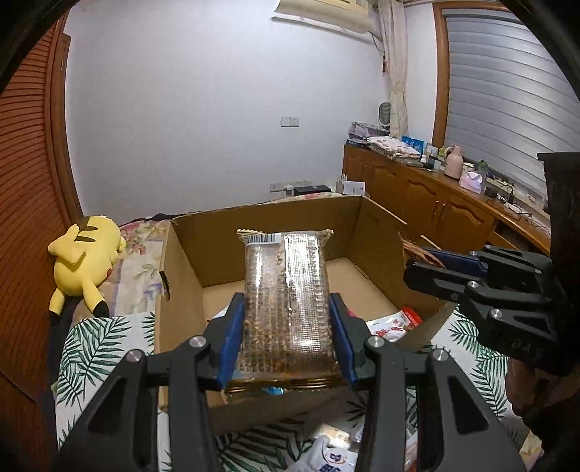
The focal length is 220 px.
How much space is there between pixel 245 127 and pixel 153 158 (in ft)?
2.590

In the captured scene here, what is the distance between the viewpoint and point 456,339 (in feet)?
0.806

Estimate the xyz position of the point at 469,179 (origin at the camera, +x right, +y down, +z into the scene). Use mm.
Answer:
(1165, -393, 1041)

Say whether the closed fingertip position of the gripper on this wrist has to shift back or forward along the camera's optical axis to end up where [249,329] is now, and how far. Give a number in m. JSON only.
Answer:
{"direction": "back", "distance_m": 0.033}

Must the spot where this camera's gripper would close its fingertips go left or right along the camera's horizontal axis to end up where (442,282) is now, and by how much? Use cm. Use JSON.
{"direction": "right", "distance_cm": 9.3}

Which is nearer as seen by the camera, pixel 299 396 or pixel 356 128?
pixel 299 396

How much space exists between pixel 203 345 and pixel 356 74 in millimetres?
2386

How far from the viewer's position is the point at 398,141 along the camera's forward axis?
1608 mm

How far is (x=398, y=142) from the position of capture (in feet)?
5.189

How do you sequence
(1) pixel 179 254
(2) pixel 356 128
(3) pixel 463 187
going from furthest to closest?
1. (2) pixel 356 128
2. (3) pixel 463 187
3. (1) pixel 179 254

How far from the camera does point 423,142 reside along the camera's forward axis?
151.2 centimetres

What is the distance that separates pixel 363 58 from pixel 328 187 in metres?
1.449

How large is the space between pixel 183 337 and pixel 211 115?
1736 millimetres

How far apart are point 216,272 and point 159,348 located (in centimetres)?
21.1

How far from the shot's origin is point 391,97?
1.539m

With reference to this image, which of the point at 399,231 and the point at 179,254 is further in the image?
the point at 399,231

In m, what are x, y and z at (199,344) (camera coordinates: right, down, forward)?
(-0.033, 0.039, 0.073)

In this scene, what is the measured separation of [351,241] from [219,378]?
0.367 m

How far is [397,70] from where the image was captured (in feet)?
4.492

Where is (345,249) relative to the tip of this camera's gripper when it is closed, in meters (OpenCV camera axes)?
(0.107, -0.018, 0.276)

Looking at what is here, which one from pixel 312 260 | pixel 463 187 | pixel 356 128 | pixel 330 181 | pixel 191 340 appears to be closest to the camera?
pixel 191 340

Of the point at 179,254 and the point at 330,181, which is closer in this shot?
the point at 179,254

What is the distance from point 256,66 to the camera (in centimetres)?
135.4

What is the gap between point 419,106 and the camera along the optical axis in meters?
1.445

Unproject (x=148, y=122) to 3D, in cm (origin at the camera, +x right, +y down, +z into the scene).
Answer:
(-106.2, -90.0, 126.7)

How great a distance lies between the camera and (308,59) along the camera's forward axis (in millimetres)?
1440

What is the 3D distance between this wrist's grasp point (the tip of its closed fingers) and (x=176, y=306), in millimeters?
122
